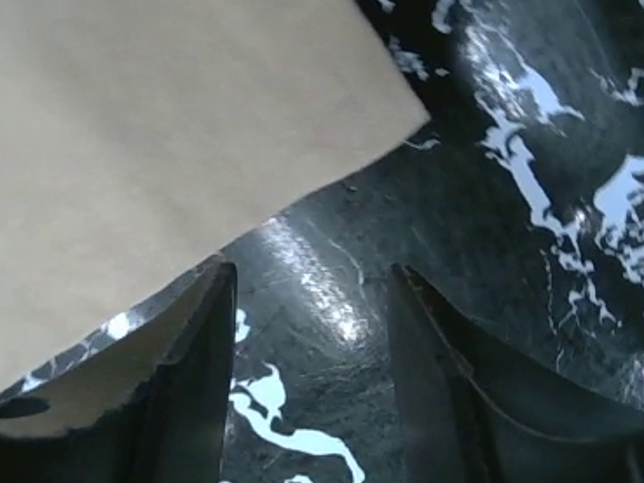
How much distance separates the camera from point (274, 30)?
0.187 meters

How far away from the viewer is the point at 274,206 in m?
0.212

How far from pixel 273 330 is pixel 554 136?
10.9 cm

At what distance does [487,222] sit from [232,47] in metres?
0.091

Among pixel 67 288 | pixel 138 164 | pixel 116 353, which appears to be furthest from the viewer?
pixel 67 288

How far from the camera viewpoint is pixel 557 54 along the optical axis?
0.599 feet

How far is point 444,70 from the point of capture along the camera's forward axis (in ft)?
0.615

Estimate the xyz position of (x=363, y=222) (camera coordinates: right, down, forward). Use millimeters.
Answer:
(13, -6, 211)

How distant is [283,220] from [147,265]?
4.9cm

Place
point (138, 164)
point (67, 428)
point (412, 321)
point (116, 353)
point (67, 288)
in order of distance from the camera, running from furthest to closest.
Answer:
point (67, 288), point (138, 164), point (412, 321), point (116, 353), point (67, 428)

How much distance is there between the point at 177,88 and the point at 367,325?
98mm

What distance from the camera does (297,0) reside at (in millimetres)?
182

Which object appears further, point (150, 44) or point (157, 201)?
point (157, 201)

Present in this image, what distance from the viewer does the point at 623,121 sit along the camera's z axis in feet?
0.621

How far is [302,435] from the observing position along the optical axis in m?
0.253

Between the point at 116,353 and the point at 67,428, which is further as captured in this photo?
the point at 116,353

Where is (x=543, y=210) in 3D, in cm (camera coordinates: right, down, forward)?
(6.6, -1.0, 20.4)

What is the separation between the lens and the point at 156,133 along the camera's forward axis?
204 millimetres

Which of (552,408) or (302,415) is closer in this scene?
(552,408)

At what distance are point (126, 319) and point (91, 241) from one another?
0.031 m

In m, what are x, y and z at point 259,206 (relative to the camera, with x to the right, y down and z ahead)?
(-0.020, -0.011, 0.212)

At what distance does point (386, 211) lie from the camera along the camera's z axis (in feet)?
0.686

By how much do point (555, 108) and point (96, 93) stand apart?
0.133 meters
